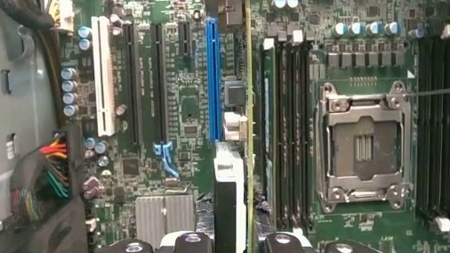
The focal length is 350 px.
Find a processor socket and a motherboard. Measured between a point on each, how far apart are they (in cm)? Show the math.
Processor socket: pixel (362, 131), depth ≈ 27.2 cm
Motherboard: pixel (360, 35), depth ≈ 26.8 cm
Gap in the image plane ≈ 7.4 cm
Depth gap = 27.2 - 26.8 = 0.4 cm
Distance = √(gap in the image plane² + depth gap²) = √(7.4² + 0.4²) = 7.4 cm
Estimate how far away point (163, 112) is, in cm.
26.6
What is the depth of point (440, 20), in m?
0.267
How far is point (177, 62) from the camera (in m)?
0.266
